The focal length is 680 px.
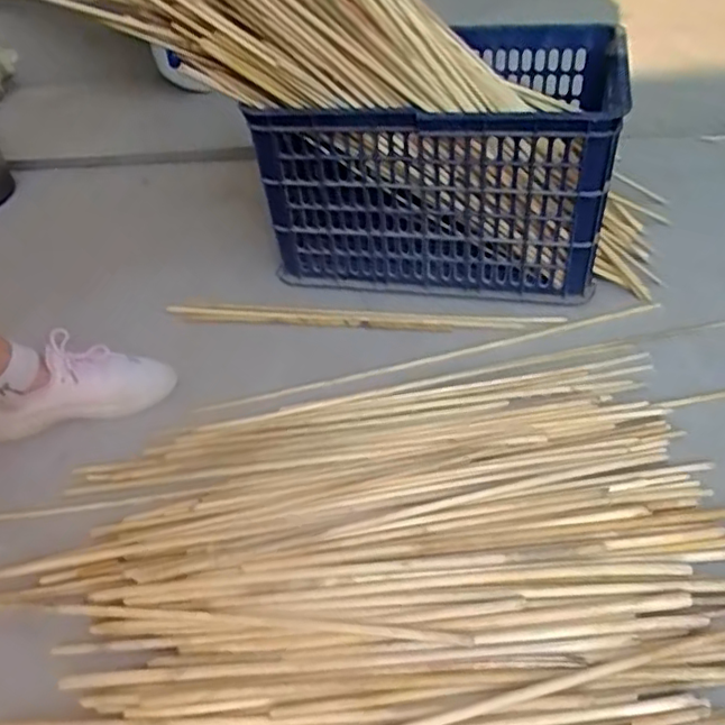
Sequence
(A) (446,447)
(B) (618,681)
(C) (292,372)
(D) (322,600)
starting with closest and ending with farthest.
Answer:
(B) (618,681) < (D) (322,600) < (A) (446,447) < (C) (292,372)

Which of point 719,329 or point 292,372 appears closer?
point 719,329

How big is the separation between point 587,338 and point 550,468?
23.6 centimetres

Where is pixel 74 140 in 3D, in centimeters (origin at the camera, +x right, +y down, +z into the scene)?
(-72.8, -56.0, 172.4)

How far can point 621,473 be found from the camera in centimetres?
73.8

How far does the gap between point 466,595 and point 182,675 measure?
268mm

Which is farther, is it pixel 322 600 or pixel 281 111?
pixel 281 111

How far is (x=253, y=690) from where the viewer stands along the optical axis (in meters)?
0.593

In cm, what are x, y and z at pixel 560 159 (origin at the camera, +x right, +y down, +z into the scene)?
(24.7, -25.3, 85.1)

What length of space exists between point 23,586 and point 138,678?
6.76 inches

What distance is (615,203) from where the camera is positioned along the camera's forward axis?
42.70 inches

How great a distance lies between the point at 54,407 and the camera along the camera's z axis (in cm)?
85.6

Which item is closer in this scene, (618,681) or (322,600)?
(618,681)

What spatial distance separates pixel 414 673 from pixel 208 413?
1.376ft

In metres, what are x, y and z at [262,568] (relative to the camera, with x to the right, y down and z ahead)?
(-0.099, 0.204, 0.675)

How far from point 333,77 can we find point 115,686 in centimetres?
70.1

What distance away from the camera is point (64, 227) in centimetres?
140.4

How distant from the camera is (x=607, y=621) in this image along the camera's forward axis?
2.005 ft

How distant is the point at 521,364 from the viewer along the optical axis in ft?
2.894

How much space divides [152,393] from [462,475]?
411 mm

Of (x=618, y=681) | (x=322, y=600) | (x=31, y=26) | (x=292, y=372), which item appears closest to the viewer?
(x=618, y=681)

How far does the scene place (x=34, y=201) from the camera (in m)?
1.398

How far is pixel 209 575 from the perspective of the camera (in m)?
0.673
